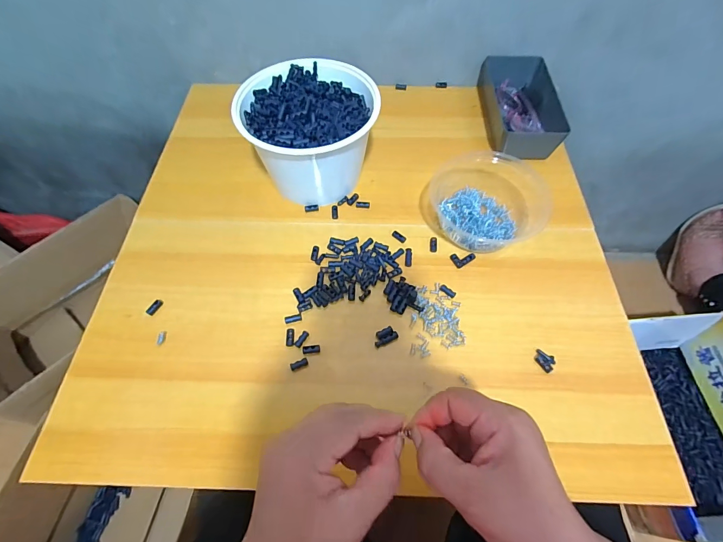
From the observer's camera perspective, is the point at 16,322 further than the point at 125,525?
Yes

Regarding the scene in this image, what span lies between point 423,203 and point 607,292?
24.2 centimetres

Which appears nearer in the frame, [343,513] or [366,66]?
[343,513]

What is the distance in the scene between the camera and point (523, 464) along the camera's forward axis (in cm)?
20.6

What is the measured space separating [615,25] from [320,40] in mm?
430

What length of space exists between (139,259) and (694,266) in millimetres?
1162

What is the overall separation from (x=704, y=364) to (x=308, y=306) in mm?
903

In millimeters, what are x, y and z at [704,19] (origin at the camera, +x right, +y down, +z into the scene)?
(488, -358, 519)

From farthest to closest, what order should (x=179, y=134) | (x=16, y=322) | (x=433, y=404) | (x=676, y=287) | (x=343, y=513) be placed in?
(x=676, y=287) > (x=16, y=322) > (x=179, y=134) > (x=433, y=404) > (x=343, y=513)

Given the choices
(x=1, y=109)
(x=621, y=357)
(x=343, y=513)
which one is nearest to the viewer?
(x=343, y=513)

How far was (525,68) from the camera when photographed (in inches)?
22.48

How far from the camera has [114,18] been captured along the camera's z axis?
1.749 ft

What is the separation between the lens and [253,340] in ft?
1.29

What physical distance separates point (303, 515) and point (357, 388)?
0.549 feet

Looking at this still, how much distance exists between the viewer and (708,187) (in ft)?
2.56

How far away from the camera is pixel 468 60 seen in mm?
582

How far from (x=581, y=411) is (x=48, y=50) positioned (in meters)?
0.89

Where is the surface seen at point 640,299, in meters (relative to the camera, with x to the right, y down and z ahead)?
(0.773, 0.079, 1.010)

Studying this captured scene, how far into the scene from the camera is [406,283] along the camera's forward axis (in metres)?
0.42

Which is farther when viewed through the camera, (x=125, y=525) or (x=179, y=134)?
(x=125, y=525)

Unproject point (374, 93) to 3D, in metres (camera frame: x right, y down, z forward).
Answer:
(0.015, -0.207, 0.424)

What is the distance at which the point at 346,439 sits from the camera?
0.22 metres

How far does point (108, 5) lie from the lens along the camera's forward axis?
20.39 inches
